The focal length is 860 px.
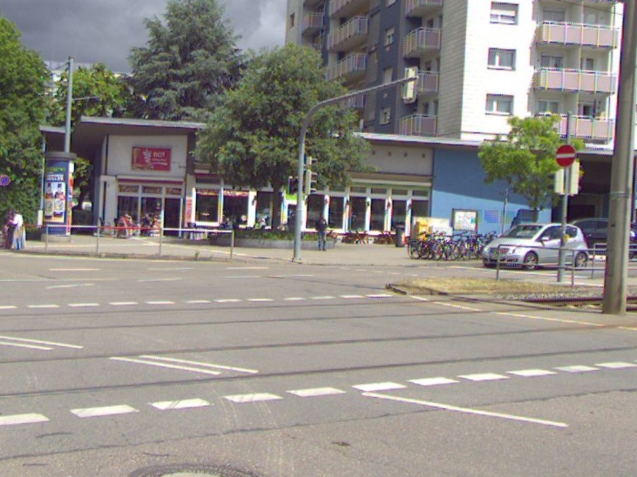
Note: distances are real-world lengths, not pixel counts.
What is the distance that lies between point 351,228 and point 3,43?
24.8 meters

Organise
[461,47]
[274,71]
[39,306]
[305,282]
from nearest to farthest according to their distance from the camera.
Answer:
1. [39,306]
2. [305,282]
3. [274,71]
4. [461,47]

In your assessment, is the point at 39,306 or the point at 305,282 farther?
the point at 305,282

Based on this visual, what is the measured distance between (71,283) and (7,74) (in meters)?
40.5

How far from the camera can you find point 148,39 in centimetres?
6898

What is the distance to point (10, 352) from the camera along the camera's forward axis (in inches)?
325

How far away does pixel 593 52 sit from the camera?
58.9 metres

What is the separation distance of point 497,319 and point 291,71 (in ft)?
91.8

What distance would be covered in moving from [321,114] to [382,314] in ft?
88.7

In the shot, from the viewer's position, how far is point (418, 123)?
193ft

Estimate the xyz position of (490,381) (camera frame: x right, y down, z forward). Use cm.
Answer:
(153, 127, 841)

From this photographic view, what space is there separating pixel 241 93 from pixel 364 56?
30529mm

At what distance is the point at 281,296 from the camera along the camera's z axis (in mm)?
15049

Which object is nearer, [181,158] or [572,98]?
[181,158]

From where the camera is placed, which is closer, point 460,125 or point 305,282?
point 305,282

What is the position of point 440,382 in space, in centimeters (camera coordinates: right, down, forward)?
(107, 126, 824)

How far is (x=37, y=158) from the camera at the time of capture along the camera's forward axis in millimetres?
47875

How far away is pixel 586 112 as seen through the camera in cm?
5741

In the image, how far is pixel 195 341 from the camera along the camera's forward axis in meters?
9.73

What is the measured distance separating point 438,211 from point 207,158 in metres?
12.4

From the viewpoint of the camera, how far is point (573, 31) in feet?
187

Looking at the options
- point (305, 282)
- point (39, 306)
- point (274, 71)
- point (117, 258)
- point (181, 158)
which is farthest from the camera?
point (181, 158)

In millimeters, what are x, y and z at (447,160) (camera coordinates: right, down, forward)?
(7200, -4399, 52011)
